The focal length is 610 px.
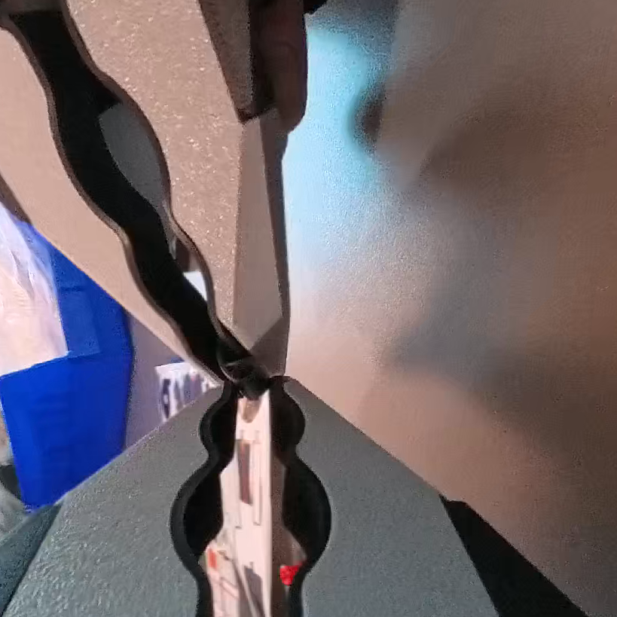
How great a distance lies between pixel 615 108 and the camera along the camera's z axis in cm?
10.2

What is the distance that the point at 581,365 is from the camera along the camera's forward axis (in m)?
0.104

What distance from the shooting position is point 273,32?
135mm

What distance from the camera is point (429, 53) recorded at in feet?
0.461

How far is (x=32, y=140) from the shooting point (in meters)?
0.139
